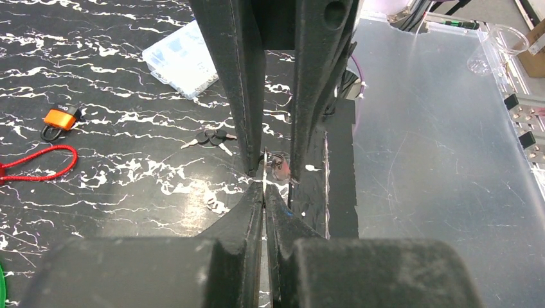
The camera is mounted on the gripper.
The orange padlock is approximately 4.7 cm in width.
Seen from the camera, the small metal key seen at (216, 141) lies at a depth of 51.6 cm.
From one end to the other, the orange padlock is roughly 7.6 cm.
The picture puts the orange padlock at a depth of 48.7 cm.
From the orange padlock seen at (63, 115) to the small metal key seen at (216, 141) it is 27.4 cm.
